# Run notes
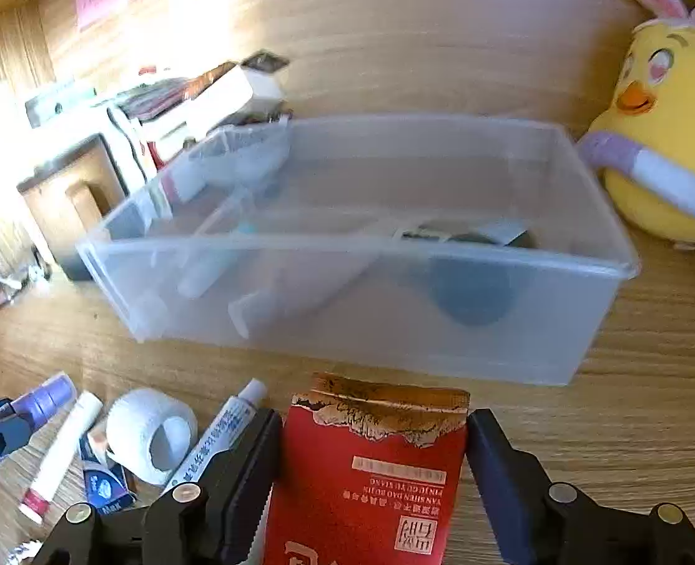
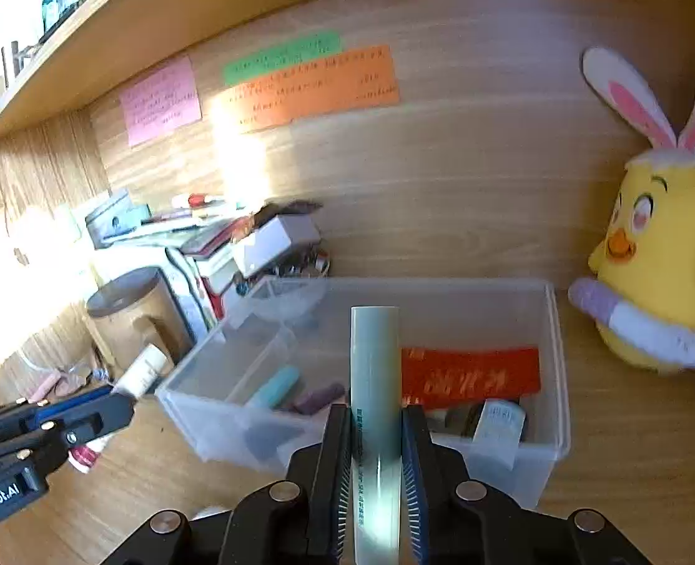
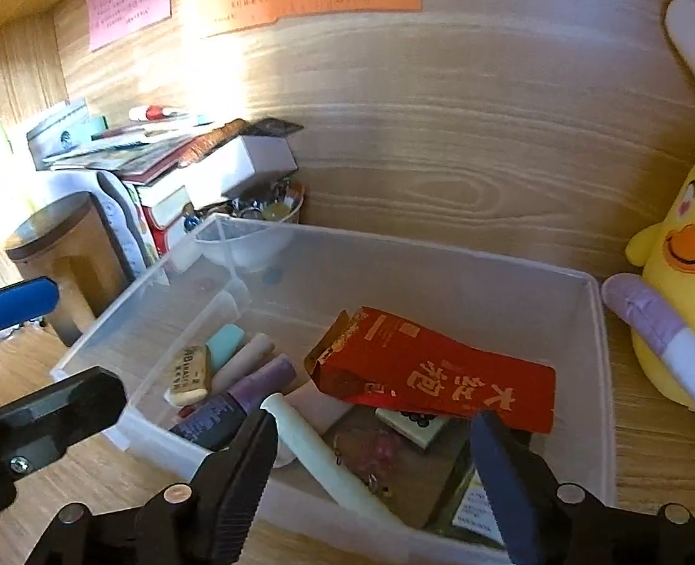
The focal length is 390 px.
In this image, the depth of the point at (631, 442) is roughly 17.1 centimetres.
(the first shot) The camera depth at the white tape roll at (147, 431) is 12.9 centimetres.
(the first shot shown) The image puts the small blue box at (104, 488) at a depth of 13.7 centimetres.
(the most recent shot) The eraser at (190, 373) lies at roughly 21.2 centimetres from the camera.
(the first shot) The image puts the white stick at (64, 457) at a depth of 14.7 centimetres.
